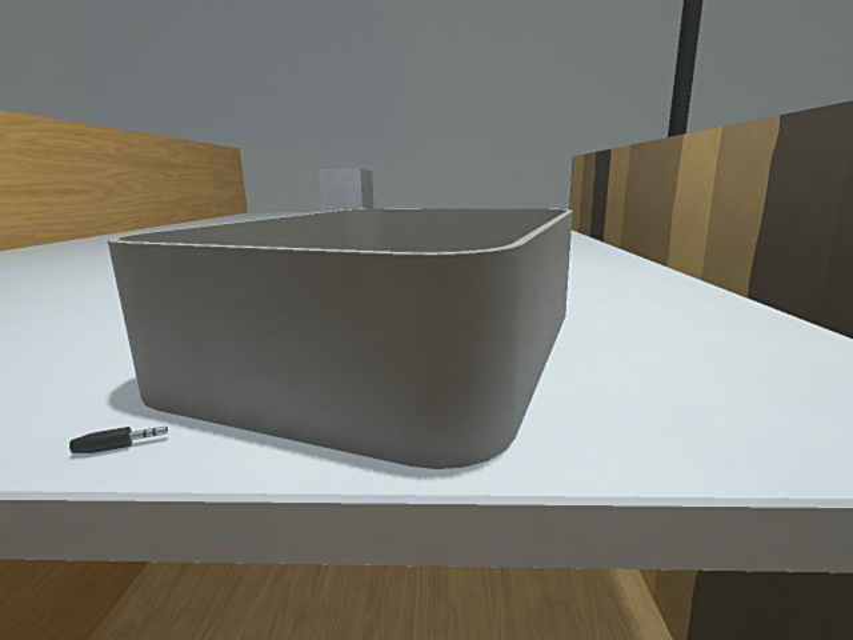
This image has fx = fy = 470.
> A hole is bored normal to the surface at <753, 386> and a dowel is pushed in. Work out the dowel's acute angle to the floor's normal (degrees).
0 deg
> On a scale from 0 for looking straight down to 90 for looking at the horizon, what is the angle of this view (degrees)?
74 deg
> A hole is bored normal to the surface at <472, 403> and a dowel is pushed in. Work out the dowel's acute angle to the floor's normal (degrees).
90 deg
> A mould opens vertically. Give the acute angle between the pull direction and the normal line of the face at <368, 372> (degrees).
90 deg
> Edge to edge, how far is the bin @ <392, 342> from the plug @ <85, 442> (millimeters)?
16 millimeters
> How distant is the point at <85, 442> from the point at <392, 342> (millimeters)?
132 millimeters
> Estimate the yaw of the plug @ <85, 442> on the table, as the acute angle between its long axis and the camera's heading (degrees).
70 deg
